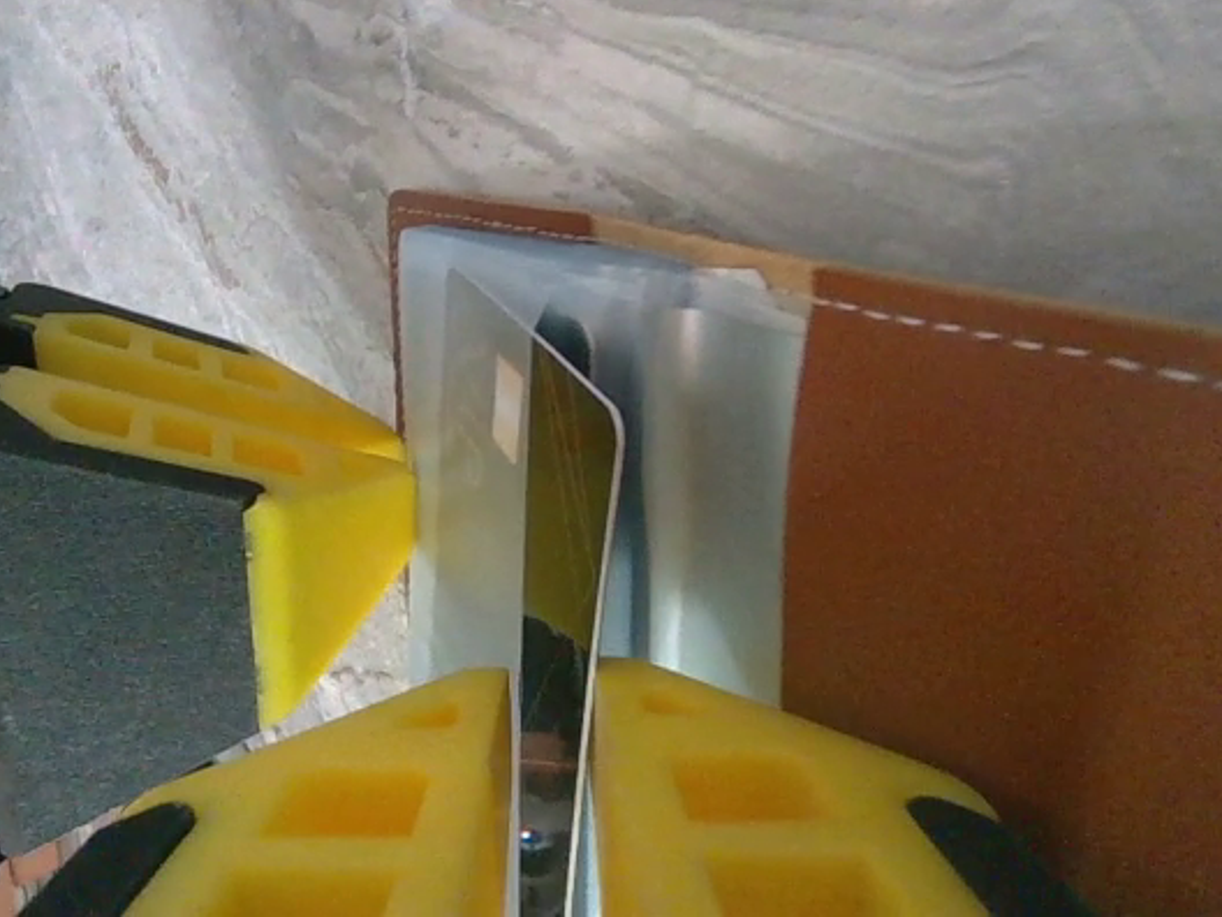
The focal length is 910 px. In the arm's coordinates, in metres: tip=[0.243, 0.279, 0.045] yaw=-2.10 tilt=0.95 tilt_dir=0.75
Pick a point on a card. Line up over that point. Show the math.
Card: pixel (549, 475)
Spot straight below the gripper: (673, 649)
Error right in the picture ≈ -0.019 m
Error up in the picture ≈ 0.017 m
Picture right, in the arm's axes = (cos(yaw), sin(yaw)) = (cos(-2.10), sin(-2.10)) = (-0.505, -0.863)
Picture up, in the arm's axes = (-sin(yaw), cos(yaw)) = (0.863, -0.505)
Move = error right * picture right + error up * picture up = -0.019 * (-0.505, -0.863) + 0.017 * (0.863, -0.505) = (0.024, 0.008) m
Goal = tip + move = (0.243, 0.279) + (0.024, 0.008) = (0.267, 0.287) m
Length of the move = sqrt(0.024^2 + 0.008^2) = 0.025 m
Lined up already (within 0.02 m)? 0.025 >= 0.02, so no
